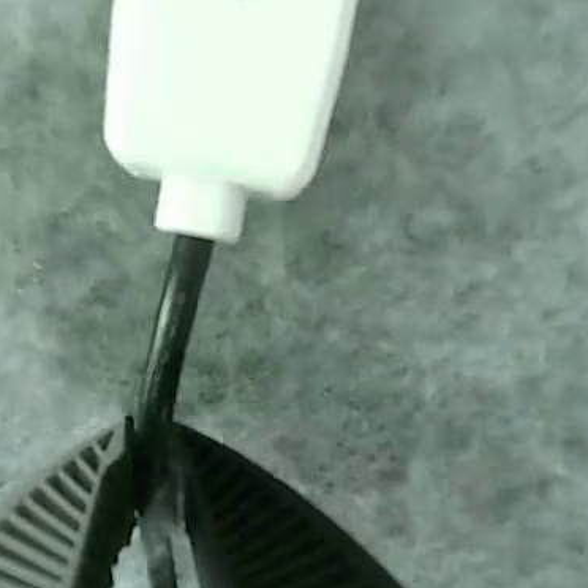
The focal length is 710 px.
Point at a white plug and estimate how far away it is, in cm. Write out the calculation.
Location: (228, 35)
Endpoints: (107, 76), (335, 99)
Apparent size = √((335 - 107)² + (99 - 76)²) = 229 px
Real size ≈ 3.1 cm
Distance from the camera = focal length · real size / apparent size = 710 · 3.1 / 229 = 9.6 cm
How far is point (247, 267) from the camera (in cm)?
12.3
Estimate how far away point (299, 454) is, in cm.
13.4
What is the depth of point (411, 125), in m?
0.116
